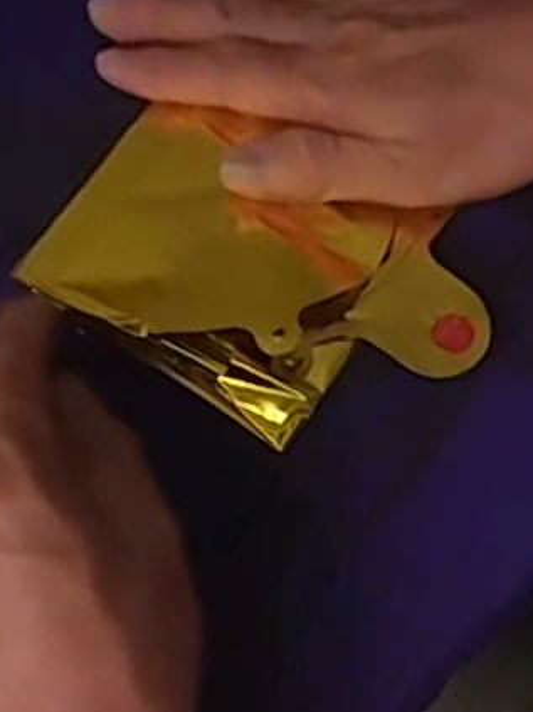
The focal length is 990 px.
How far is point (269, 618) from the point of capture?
0.376 m

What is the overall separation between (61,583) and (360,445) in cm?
14.8

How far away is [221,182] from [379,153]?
0.206 feet

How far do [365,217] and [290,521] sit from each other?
0.392ft

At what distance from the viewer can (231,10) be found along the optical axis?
0.395 m

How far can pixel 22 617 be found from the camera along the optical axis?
0.263 metres

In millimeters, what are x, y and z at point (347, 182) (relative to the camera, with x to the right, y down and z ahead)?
(30, -62, 369)

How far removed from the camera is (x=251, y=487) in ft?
1.250

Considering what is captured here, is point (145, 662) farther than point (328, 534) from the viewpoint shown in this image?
No

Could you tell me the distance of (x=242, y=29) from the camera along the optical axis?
38.9 cm

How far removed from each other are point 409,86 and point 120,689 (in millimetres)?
221

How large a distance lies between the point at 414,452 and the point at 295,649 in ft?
0.295

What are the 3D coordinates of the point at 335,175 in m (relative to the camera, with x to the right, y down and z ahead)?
(0.025, -0.064, 0.369)

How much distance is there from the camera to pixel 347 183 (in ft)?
1.215

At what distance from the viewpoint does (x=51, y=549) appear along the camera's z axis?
0.266 metres

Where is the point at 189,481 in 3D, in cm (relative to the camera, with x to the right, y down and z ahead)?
(-3.0, 4.8, 37.9)

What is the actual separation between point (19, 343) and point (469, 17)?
0.626ft

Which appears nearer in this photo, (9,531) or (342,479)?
(9,531)

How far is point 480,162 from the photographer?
1.158ft

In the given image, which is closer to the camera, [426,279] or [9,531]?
[9,531]

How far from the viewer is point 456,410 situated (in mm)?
372
